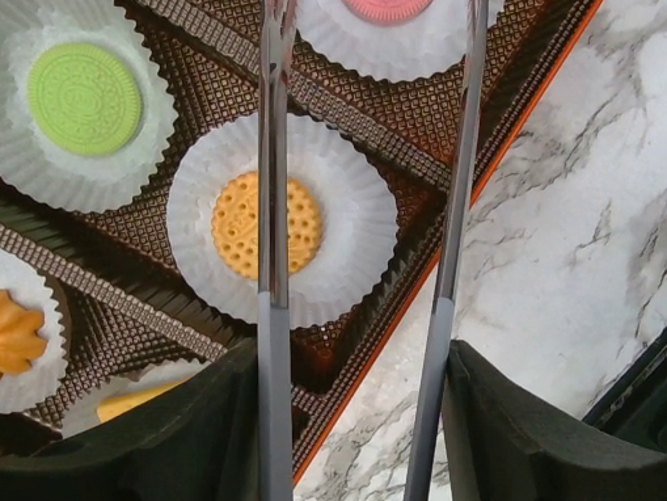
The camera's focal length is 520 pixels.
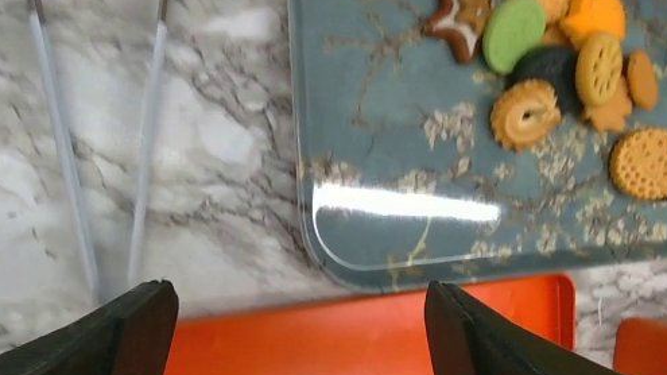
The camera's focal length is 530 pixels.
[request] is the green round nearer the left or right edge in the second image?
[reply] Right.
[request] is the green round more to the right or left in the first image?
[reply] Left.
